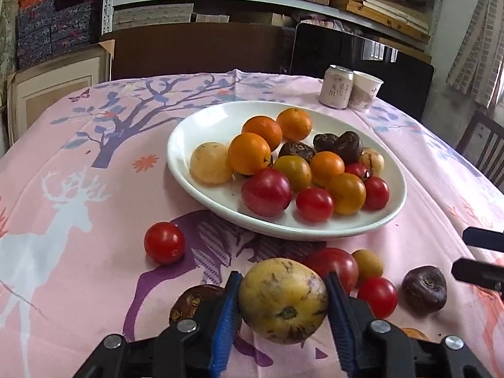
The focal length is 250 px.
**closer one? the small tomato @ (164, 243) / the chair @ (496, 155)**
the small tomato

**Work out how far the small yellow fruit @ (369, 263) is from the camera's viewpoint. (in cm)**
17.4cm

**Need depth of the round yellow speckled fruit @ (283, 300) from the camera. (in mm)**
95mm

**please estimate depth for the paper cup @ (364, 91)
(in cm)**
48.6cm

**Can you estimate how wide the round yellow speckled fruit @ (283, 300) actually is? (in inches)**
1.5in

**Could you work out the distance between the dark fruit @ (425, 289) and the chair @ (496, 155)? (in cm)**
92.4cm

